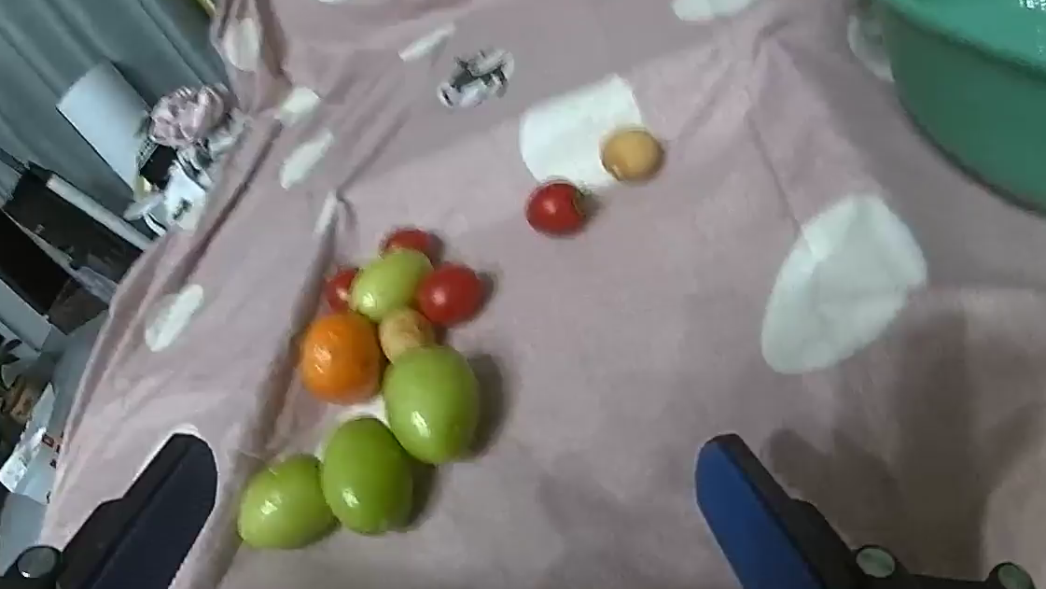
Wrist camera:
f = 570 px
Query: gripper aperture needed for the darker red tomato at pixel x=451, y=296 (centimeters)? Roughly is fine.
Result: approximately 3 centimeters
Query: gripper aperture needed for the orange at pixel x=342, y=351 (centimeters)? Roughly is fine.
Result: approximately 4 centimeters
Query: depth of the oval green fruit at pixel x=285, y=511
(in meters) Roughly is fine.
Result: approximately 0.21 meters
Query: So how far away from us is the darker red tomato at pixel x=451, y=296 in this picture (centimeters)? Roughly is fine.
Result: approximately 26 centimeters
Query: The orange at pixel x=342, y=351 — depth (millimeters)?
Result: approximately 250 millimeters
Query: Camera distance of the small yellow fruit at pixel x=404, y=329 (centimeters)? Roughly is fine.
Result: approximately 26 centimeters
